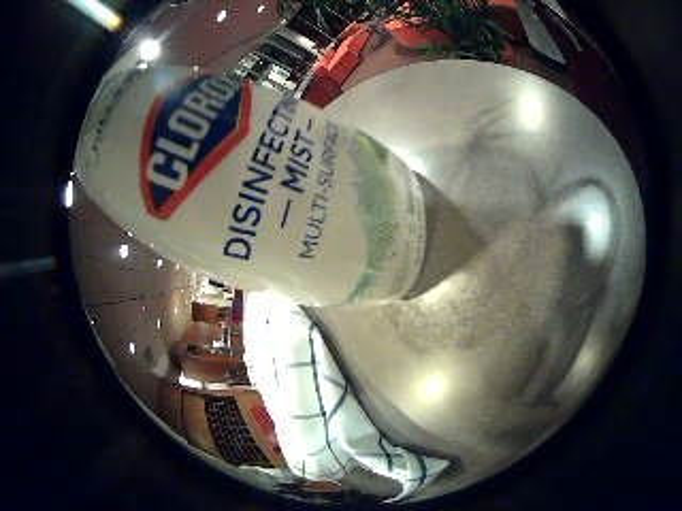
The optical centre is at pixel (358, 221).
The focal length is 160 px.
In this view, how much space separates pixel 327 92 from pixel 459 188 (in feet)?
2.169

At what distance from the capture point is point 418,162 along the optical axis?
111mm

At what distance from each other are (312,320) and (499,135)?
0.762 ft

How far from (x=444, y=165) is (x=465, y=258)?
6.0cm

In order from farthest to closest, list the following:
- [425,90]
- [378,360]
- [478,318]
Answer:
[425,90] > [378,360] > [478,318]

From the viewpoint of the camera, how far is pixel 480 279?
66 mm

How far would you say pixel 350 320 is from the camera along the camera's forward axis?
117 millimetres

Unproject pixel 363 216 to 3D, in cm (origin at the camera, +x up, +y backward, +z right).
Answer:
(0.0, -5.4, 0.0)

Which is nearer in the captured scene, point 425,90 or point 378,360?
point 378,360

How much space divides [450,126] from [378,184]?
0.084 metres

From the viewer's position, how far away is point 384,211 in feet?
0.205

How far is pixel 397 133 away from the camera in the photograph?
0.134m

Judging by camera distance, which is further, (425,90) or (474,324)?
(425,90)

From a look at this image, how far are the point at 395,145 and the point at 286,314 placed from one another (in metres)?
0.205

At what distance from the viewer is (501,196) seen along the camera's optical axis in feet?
0.221

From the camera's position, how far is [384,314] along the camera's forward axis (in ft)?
0.323

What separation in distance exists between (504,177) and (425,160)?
54 millimetres

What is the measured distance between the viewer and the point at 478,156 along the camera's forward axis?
8.0 cm

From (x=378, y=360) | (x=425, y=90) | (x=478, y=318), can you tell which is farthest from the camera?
(x=425, y=90)

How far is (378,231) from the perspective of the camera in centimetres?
5.8

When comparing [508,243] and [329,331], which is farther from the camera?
[329,331]

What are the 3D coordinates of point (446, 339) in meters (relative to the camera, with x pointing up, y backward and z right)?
(-0.069, -0.067, 0.046)

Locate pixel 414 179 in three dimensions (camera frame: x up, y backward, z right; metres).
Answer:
(0.022, -0.096, 0.032)
